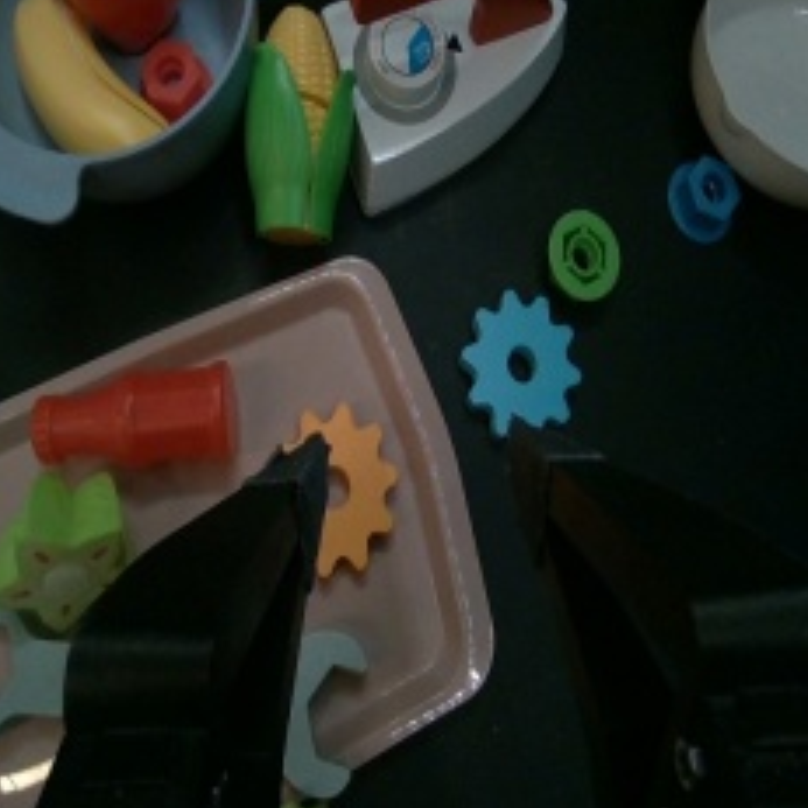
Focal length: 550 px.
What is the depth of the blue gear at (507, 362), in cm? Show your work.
True size ≈ 4.8 cm
Opposite edges: (467, 372), (569, 349)
Size in pixels = √((569 - 467)² + (372 - 349)²) = 105 px
Depth = focal length × true size / size in pixels = 550 × 4.8 / 105 = 25.1 cm
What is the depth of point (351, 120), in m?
0.242
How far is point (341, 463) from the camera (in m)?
0.229
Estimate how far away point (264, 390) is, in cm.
24.0
